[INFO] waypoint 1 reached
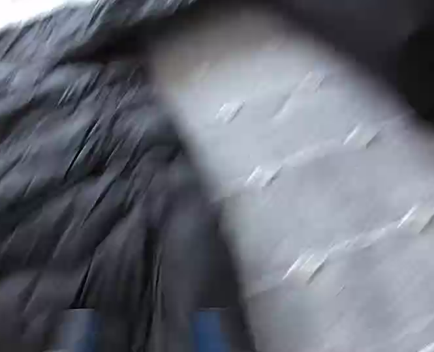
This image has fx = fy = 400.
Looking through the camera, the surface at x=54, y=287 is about 9 inches away.
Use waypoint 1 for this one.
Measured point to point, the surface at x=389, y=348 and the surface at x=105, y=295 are 6 inches apart.
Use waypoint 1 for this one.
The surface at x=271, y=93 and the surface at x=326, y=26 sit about 3 inches from each other.
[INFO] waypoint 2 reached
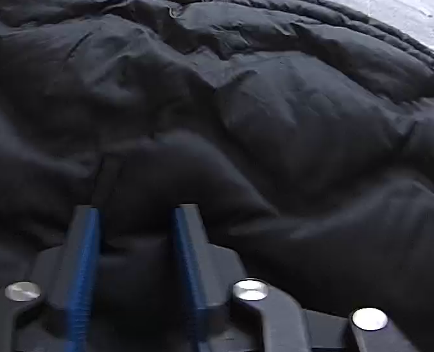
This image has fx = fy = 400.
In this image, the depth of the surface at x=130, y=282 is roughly 5 inches.
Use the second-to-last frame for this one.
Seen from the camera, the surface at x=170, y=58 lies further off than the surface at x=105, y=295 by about 7 inches.
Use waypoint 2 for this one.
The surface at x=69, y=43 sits 6 inches from the camera.
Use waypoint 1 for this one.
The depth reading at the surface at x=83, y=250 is 9 inches.
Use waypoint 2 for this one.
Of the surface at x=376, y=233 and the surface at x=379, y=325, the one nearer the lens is the surface at x=379, y=325.
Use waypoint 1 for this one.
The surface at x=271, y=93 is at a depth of 13 inches.
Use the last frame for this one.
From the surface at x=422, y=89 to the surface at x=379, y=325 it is 6 inches.
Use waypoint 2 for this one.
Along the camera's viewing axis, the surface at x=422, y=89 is 8 inches out.
